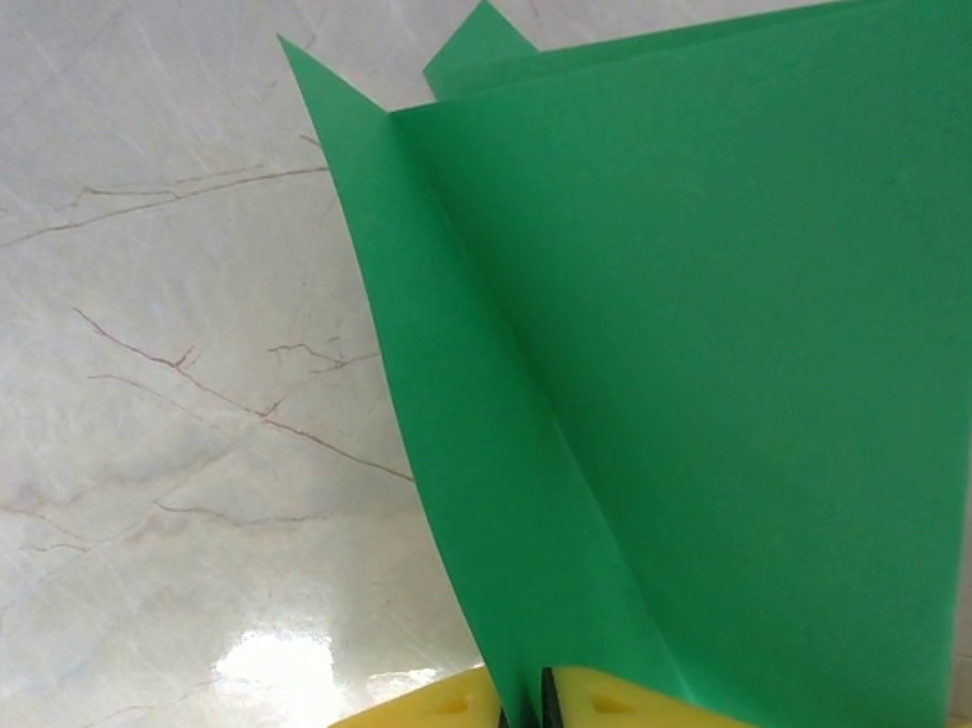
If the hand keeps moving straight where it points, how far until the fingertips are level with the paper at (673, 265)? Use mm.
Something like 40 millimeters.

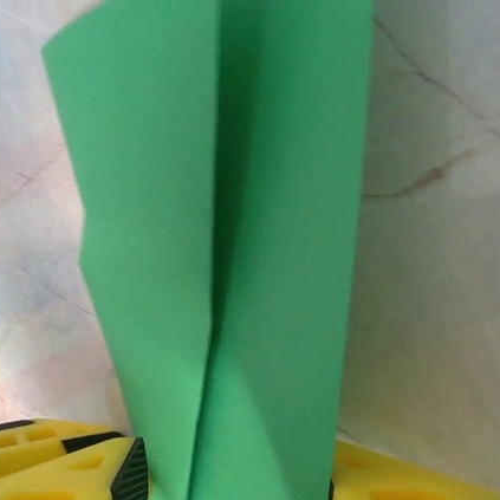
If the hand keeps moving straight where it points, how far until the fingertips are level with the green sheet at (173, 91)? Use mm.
Something like 29 millimeters.

